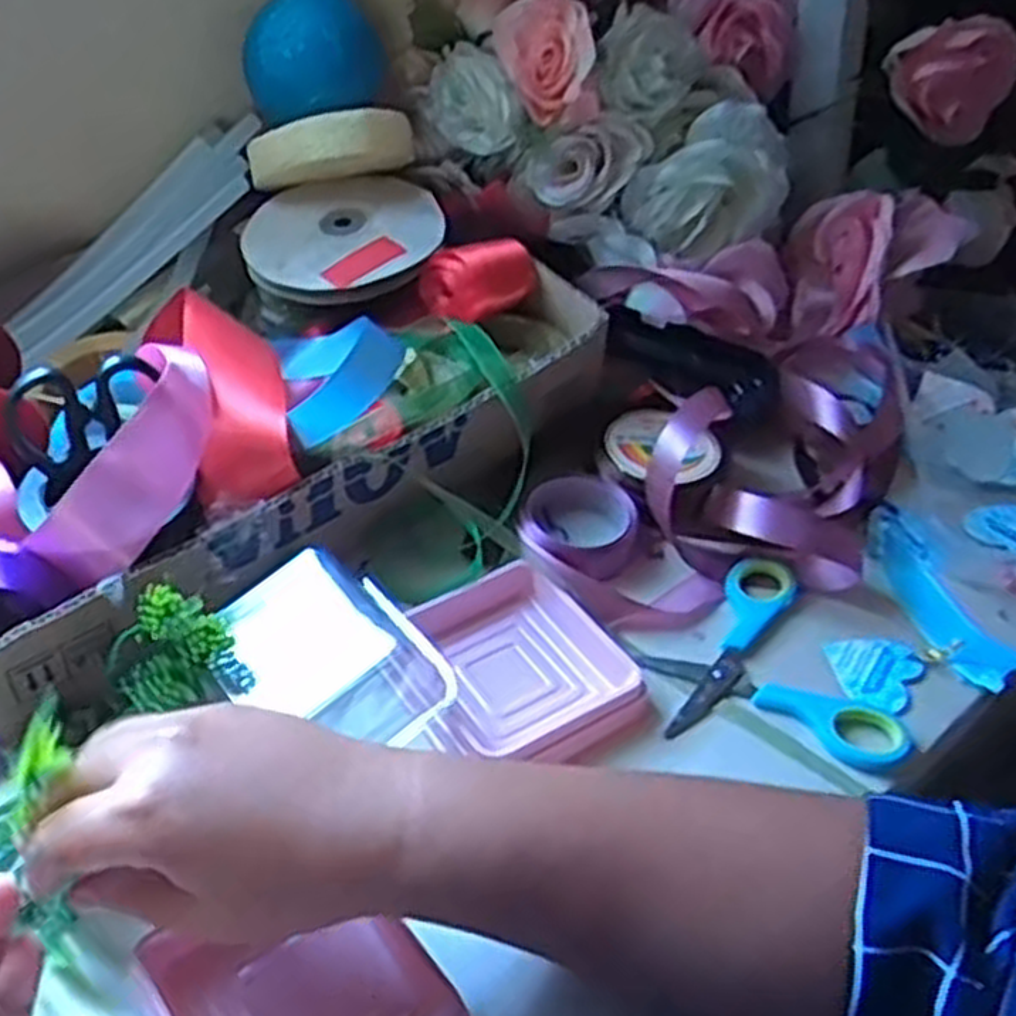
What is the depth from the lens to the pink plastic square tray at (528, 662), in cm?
47.1
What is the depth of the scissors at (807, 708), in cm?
47.2
